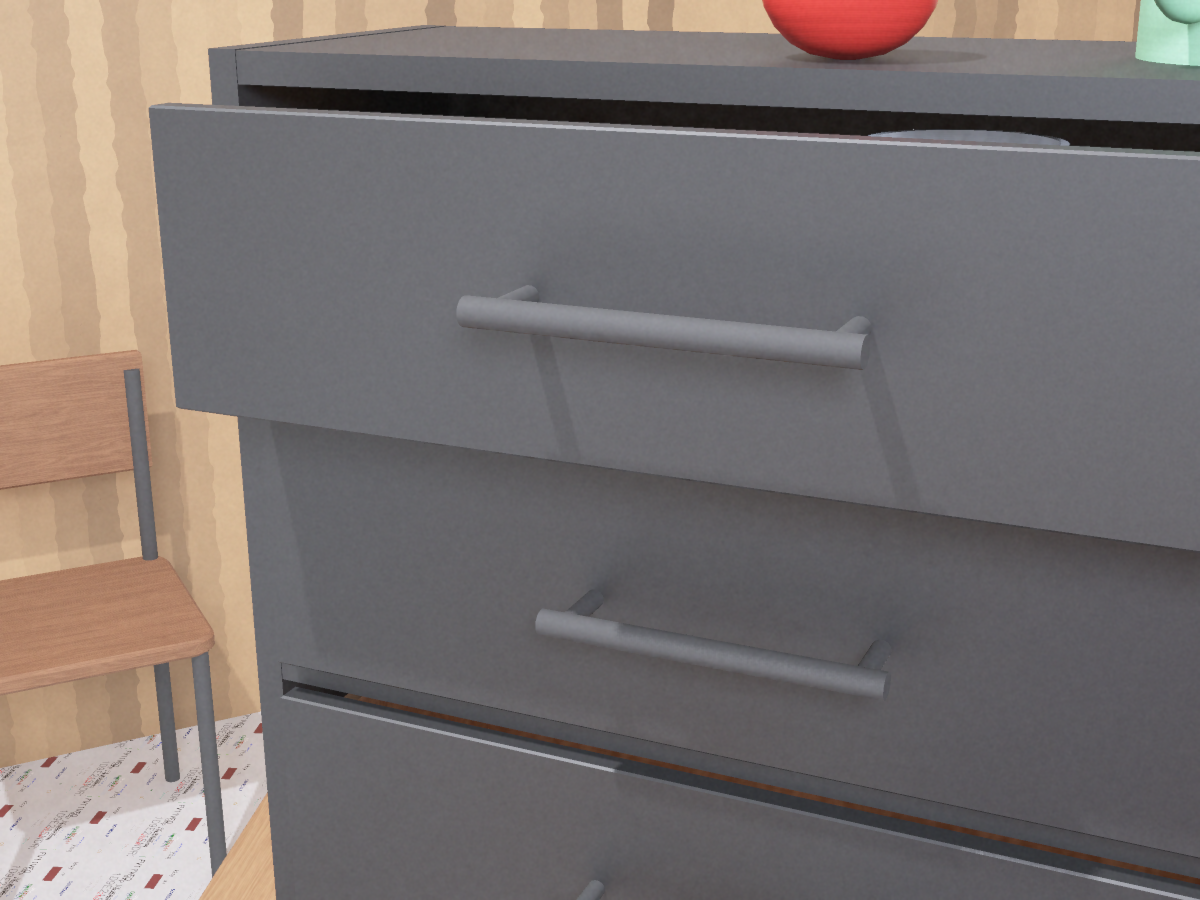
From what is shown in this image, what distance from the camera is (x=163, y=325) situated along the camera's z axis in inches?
118.21

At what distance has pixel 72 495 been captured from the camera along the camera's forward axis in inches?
118.71

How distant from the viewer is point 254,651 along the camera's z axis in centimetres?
327.6

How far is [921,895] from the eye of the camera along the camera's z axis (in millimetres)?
633

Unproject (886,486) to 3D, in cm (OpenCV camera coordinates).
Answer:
(9.6, 1.2, 53.0)

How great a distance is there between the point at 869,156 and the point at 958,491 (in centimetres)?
11.3

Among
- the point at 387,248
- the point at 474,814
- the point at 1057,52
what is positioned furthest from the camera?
the point at 474,814

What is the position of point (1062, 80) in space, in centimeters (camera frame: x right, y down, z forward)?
(15.6, -12.5, 53.3)

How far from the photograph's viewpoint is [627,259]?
0.546 metres

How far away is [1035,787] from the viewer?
59.9 centimetres

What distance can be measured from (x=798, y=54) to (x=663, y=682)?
0.260m

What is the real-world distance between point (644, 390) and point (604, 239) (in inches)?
2.15

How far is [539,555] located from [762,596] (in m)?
0.098

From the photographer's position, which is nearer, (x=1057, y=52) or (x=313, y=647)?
(x=1057, y=52)

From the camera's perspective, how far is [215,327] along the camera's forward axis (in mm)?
628

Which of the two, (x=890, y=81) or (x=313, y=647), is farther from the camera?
(x=313, y=647)

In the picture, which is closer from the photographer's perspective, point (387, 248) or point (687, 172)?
point (687, 172)

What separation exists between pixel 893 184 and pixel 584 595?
231mm

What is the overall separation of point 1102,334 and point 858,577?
0.155 meters

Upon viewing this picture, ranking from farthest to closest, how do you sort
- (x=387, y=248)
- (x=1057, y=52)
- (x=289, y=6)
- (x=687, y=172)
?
(x=289, y=6) > (x=1057, y=52) > (x=387, y=248) > (x=687, y=172)

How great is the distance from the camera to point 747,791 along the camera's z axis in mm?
661

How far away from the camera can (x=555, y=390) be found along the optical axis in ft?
1.878

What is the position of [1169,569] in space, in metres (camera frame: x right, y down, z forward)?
(0.199, 0.042, 0.554)
